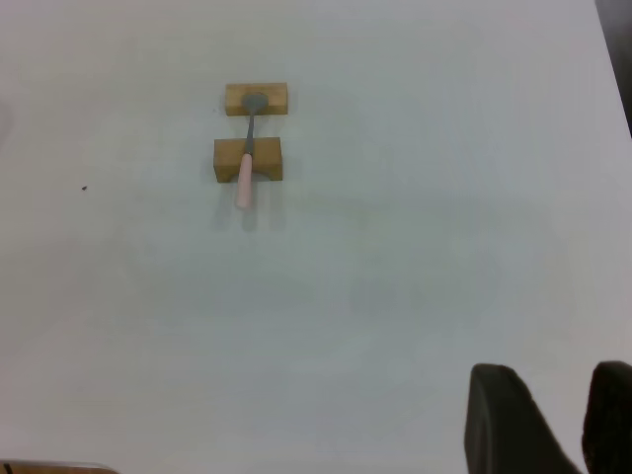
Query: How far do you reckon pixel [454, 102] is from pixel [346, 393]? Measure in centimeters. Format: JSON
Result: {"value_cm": 32.6}
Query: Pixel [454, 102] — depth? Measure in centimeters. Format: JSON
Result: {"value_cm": 62.4}
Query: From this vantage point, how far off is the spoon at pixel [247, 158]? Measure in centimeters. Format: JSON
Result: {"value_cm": 54.9}
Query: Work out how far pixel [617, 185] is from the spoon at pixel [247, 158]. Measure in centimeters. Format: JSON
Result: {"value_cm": 35.1}
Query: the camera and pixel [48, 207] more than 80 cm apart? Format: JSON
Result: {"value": false}
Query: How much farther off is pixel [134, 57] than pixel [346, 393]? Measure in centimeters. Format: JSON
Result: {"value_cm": 17.5}
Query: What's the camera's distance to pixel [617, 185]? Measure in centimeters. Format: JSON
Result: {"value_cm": 57.5}
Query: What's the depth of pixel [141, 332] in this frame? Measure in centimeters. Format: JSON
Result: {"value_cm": 50.0}
